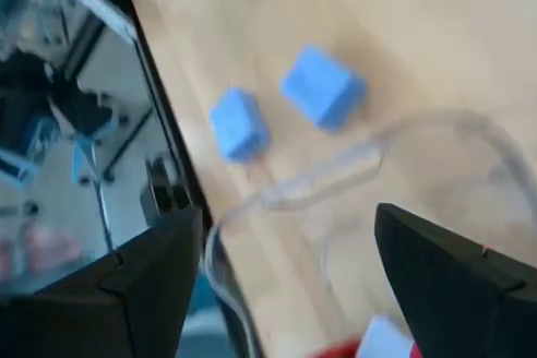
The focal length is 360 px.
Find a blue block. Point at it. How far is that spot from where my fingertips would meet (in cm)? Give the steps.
Where the fingertips would meet: pixel (293, 220), depth ≈ 10.9 cm
Blue block: pixel (322, 86), depth ≈ 27.5 cm
Forward = object depth - fingertip depth = 27.5 - 10.9 = 16.6 cm
Right of the fingertips ≈ 3.9 cm
Down from the fingertips ≈ -7.5 cm
Distance = sqrt(forward^2 + right^2 + down^2) = sqrt(16.6^2 + 3.9^2 + (-7.5)^2) = 18.6 cm
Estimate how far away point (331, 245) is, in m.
0.280
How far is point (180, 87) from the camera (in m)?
0.459
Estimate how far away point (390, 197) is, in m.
0.254
